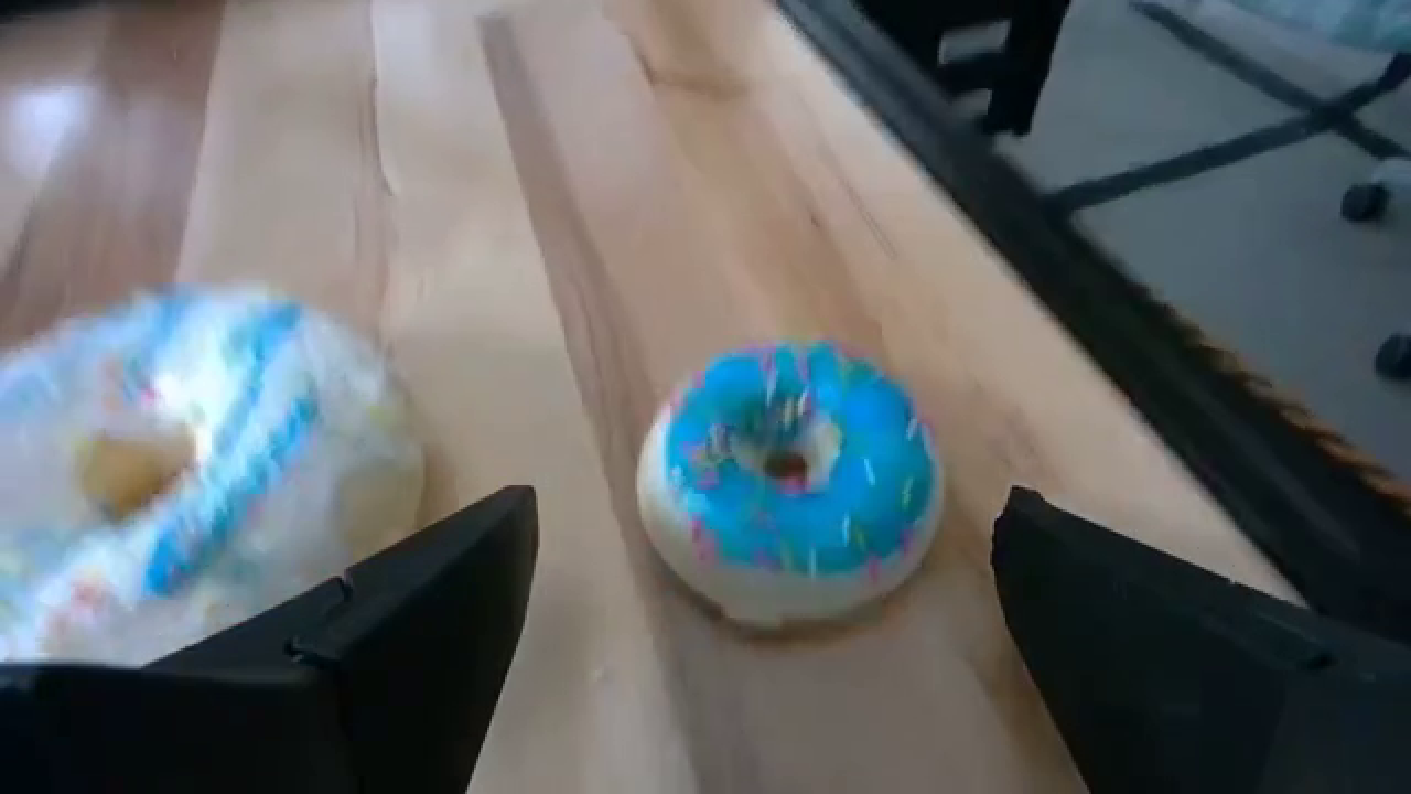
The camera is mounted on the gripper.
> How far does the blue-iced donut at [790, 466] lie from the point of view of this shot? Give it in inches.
4.5 in
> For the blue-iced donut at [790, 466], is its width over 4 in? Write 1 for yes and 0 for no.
0
